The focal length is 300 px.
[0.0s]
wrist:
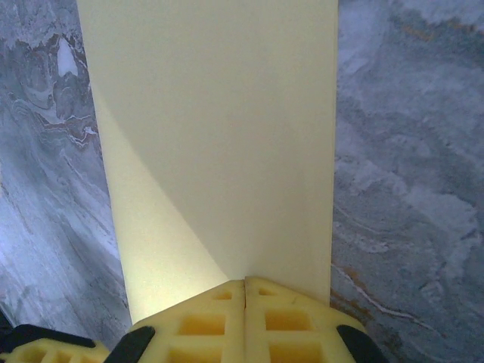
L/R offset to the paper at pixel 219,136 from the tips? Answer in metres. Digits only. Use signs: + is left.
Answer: +0.008
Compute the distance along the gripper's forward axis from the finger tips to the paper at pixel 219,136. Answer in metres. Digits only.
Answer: 0.016
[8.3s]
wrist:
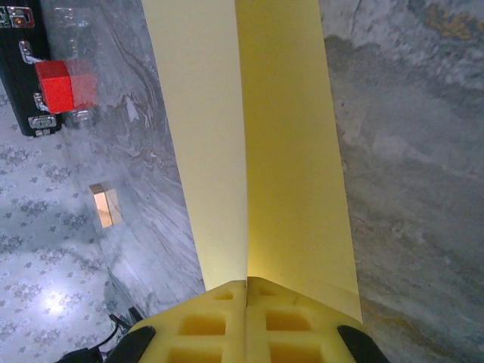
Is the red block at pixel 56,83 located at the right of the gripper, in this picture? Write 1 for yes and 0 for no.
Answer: 0
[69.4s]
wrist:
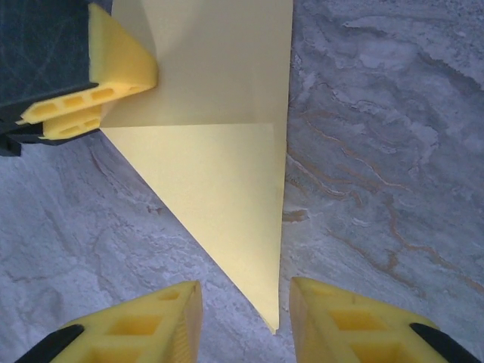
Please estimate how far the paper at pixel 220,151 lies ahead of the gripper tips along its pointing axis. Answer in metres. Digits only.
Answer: 0.083
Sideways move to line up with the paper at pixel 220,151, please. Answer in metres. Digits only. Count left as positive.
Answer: +0.013
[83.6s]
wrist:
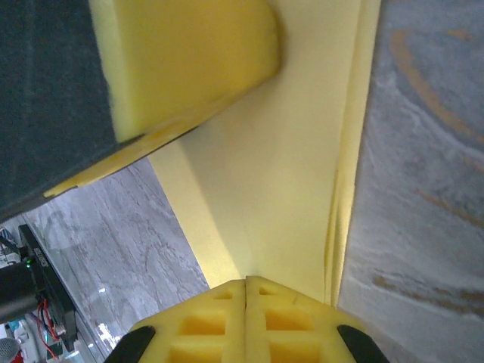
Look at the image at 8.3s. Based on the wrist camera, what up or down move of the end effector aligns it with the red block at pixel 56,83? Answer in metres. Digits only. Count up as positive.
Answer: +0.029
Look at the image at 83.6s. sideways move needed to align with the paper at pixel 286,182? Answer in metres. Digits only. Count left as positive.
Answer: -0.010
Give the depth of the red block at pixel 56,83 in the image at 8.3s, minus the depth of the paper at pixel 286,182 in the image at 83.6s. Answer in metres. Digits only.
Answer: 0.278
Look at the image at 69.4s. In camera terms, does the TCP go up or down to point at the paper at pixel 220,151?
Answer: up
